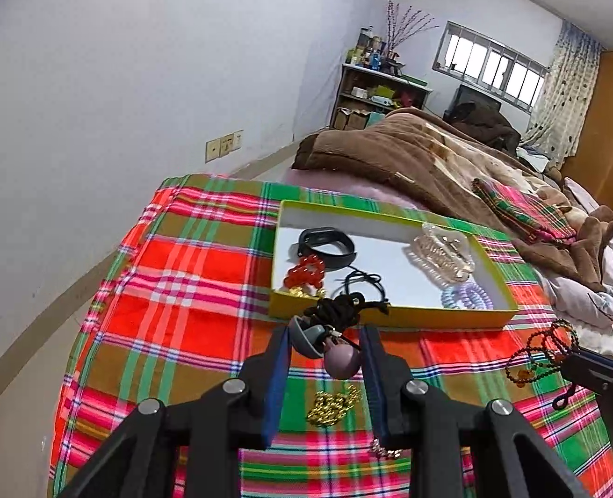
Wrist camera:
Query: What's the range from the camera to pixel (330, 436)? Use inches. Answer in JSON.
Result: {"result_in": 6.8}
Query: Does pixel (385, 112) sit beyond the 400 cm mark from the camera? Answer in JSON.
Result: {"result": false}
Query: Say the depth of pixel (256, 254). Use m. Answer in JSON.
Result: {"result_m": 0.305}
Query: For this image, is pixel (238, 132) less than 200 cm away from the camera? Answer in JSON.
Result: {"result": true}
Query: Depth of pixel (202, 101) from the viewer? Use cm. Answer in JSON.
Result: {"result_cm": 92.8}
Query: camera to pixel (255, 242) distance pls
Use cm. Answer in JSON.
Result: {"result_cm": 32.1}
